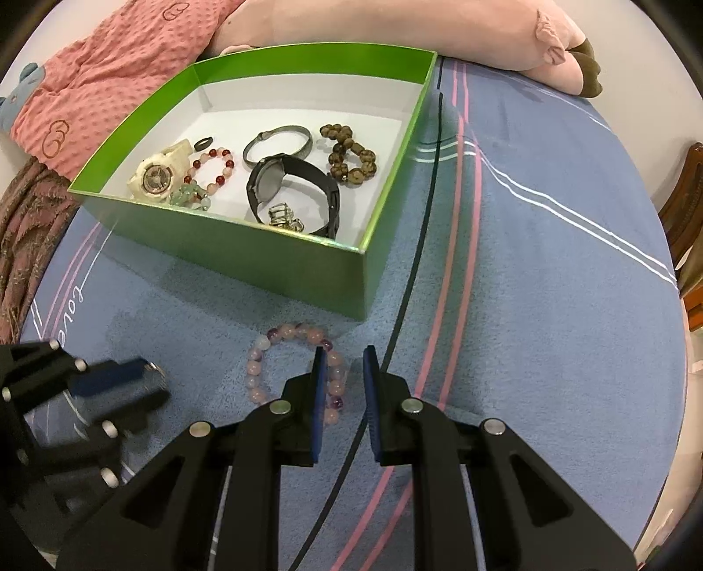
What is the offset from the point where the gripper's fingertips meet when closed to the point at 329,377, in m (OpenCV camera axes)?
(-0.010, 0.010, 0.003)

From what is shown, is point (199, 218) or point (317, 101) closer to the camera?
point (199, 218)

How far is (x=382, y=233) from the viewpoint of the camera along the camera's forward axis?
96 mm

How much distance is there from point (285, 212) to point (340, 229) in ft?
0.117

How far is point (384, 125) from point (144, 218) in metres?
0.201

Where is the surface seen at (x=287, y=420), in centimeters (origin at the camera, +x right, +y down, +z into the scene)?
(-1.8, 4.0, 7.3)

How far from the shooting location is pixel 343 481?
11.0 cm

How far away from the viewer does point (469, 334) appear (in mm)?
134

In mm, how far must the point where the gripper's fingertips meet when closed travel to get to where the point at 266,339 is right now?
48

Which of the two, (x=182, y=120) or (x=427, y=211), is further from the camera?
(x=182, y=120)

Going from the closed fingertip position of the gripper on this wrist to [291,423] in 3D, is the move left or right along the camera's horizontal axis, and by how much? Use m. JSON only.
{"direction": "left", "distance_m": 0.018}

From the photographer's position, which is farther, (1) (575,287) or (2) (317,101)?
(2) (317,101)

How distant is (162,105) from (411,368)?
341mm

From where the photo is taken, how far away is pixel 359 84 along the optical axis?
0.196 m

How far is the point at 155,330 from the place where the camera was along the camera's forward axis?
0.489 feet

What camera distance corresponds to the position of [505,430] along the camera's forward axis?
62 millimetres

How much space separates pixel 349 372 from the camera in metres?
0.133

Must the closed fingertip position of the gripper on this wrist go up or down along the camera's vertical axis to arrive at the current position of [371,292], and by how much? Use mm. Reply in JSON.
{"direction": "up", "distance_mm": 34}

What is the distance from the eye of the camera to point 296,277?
114 mm

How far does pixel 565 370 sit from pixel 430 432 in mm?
125

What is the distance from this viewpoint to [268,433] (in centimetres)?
6.5

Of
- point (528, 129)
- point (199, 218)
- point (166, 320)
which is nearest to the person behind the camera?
point (199, 218)

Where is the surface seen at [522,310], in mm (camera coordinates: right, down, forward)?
(105, 14, 137)

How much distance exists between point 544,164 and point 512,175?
5.6cm

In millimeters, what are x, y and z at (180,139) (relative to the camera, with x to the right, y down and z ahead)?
(-194, -171, 236)

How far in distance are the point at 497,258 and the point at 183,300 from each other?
205 millimetres

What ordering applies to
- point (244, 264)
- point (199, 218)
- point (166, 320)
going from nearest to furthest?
point (199, 218), point (244, 264), point (166, 320)
